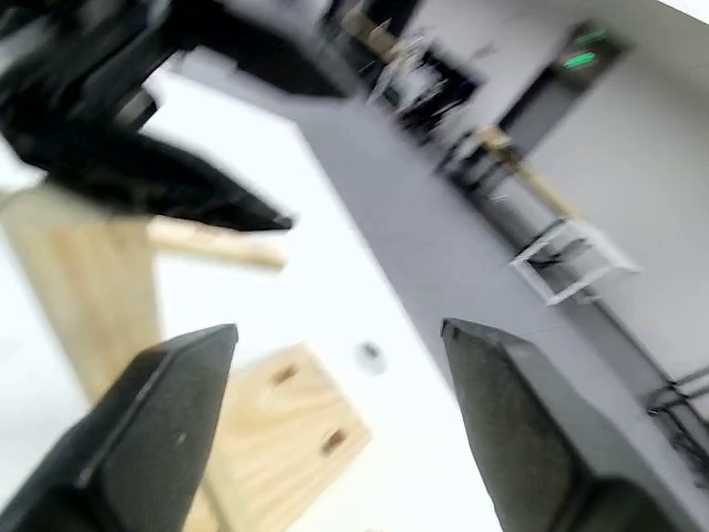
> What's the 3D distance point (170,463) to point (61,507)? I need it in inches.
~0.9 in
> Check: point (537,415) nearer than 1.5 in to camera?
No.
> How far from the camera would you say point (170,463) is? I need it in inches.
The depth is 2.6 in.
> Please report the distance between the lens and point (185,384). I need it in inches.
Around 2.9 in.
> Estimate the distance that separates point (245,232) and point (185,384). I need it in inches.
I'd say 2.7 in.
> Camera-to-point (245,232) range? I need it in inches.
That's 5.0 in.
